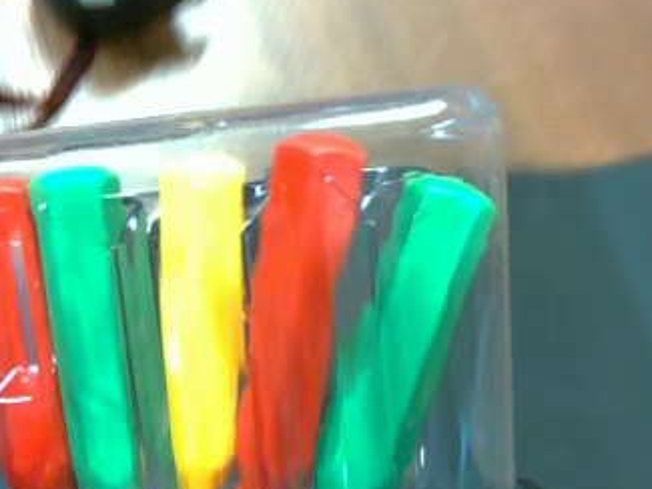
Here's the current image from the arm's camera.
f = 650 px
the surface at (x=610, y=157) z distance from camera = 0.306m
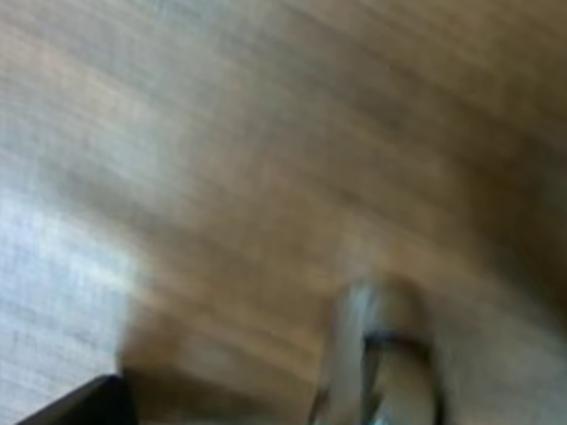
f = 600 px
the surface at (x=479, y=196) z distance from camera = 0.084m
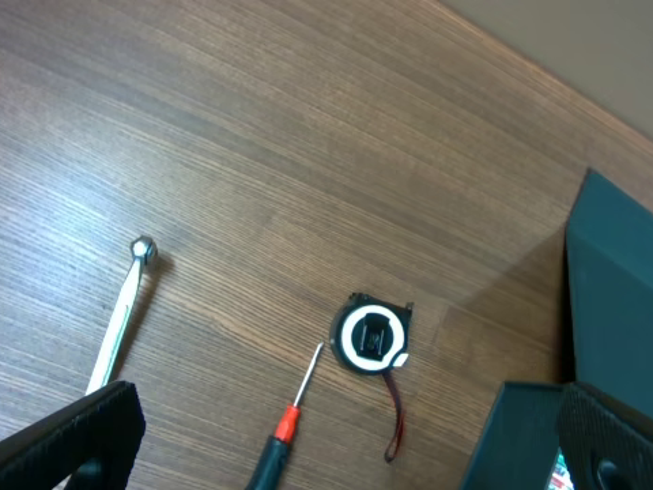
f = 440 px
the surface at (x=45, y=45) z distance from camera = 0.343m
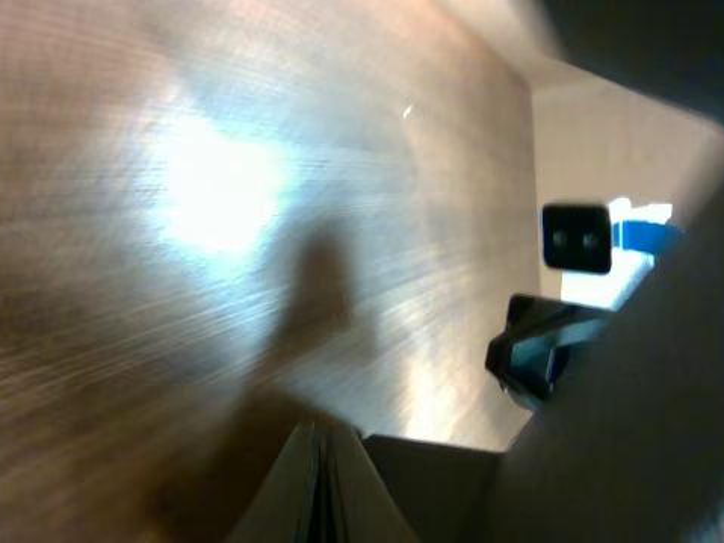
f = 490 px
the surface at (x=95, y=136) z distance from camera = 0.146m
